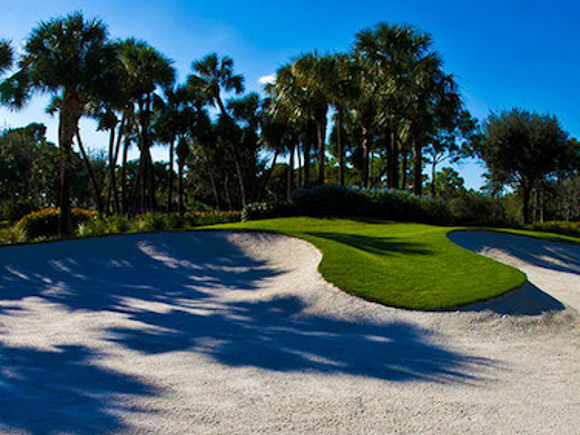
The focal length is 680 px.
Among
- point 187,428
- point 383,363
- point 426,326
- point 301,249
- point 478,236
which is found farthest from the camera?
point 478,236

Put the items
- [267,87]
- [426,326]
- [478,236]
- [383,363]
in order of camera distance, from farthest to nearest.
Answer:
[267,87], [478,236], [426,326], [383,363]

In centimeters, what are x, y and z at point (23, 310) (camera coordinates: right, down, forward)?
(-514, 182, 1292)

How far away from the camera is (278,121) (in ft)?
168

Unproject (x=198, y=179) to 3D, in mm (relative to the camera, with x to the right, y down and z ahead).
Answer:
(-9464, -3549, 71296)

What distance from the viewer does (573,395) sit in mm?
8714

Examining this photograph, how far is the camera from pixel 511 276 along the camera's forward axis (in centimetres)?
1434

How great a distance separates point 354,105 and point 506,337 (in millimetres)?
28639

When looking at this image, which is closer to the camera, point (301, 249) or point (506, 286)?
point (506, 286)

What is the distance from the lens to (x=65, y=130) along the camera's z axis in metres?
28.9

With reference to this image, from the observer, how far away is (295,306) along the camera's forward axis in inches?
532

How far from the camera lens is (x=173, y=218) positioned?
26.6 meters

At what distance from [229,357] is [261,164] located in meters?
57.5

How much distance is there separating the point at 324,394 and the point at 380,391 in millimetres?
734

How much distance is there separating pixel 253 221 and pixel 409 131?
1590cm

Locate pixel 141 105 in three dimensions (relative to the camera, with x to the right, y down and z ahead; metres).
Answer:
(-8.12, -5.85, 38.32)

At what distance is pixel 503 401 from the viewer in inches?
326

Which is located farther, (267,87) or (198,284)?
(267,87)

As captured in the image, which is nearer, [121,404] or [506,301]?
[121,404]

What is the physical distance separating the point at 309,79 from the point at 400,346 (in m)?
30.6

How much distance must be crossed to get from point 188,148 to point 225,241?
116 ft

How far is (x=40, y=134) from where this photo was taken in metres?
70.9

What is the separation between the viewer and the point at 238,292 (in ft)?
50.2
